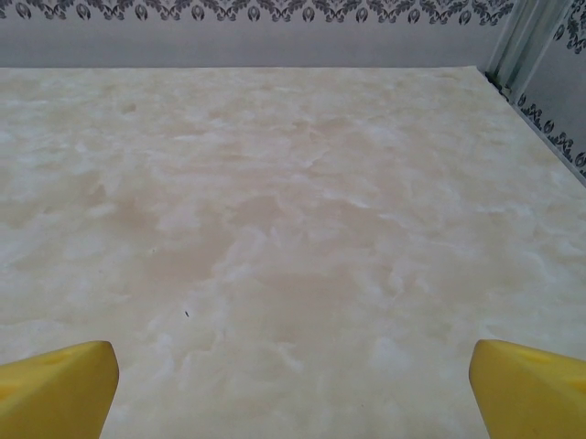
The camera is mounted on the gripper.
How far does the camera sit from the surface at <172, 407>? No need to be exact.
Its depth is about 6 inches.
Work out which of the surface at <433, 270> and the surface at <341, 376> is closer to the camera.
The surface at <341, 376> is nearer the lens.
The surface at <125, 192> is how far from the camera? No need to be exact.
10 inches or so.
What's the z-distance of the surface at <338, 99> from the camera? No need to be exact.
14 inches or so.
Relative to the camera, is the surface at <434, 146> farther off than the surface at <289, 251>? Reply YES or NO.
YES.
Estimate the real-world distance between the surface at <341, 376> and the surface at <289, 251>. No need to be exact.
My estimate is 3 inches.
